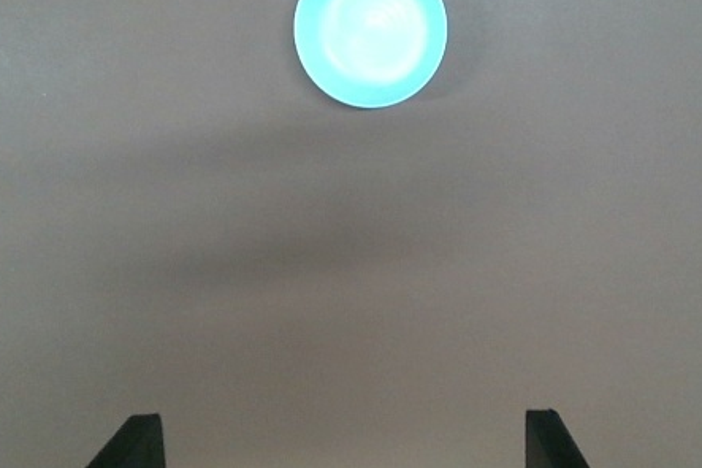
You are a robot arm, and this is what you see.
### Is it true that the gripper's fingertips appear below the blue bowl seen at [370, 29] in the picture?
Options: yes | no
yes

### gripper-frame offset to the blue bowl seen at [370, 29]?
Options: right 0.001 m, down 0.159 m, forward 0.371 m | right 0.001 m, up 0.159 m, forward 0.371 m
right 0.001 m, up 0.159 m, forward 0.371 m

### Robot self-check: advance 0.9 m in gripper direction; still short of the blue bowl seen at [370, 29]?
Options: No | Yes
No

